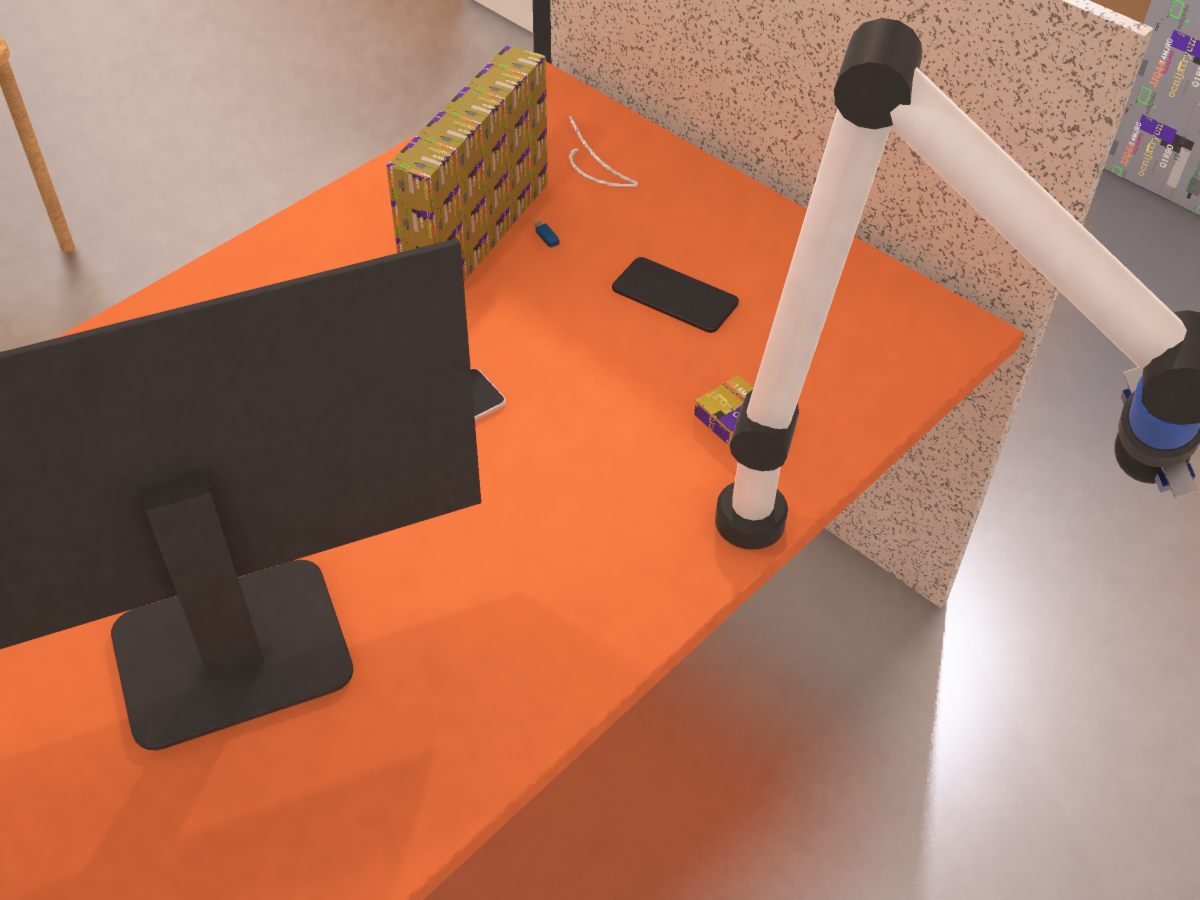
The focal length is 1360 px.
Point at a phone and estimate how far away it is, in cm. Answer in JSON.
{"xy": [675, 294], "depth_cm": 174.3}
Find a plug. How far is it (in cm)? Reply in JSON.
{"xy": [546, 234], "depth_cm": 181.4}
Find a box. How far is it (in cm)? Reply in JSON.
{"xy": [475, 161], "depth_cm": 167.1}
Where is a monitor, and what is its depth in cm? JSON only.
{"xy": [231, 478], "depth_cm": 120.4}
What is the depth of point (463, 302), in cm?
116.1
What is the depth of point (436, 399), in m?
1.234
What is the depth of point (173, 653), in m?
1.377
